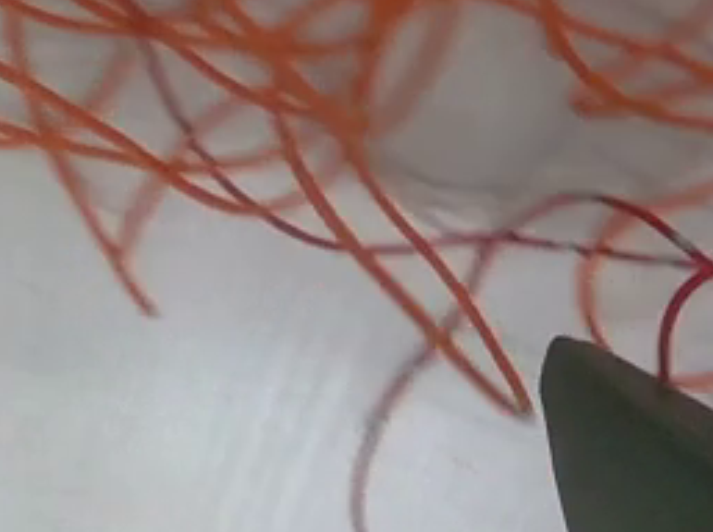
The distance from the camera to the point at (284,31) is 163 millimetres.
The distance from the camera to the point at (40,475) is 213 millimetres.
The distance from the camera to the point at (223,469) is 207 millimetres.
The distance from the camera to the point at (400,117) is 168 millimetres.
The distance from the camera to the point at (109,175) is 178 millimetres.
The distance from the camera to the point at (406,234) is 178 millimetres.
